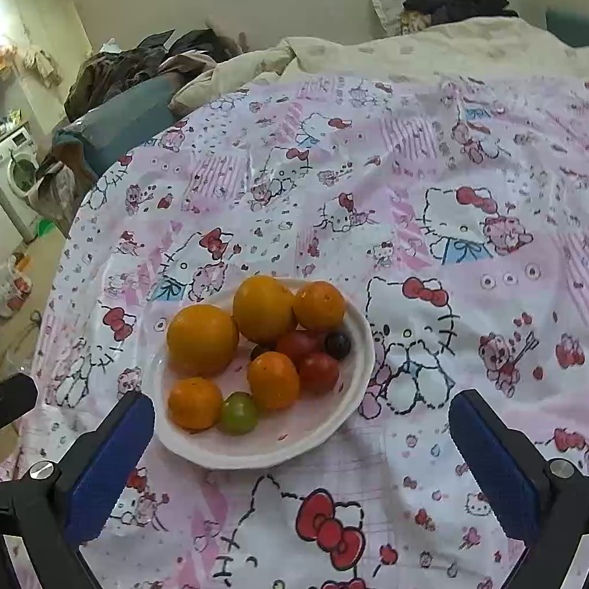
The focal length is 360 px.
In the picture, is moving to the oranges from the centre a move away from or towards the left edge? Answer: towards
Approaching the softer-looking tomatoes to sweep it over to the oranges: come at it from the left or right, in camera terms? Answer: right
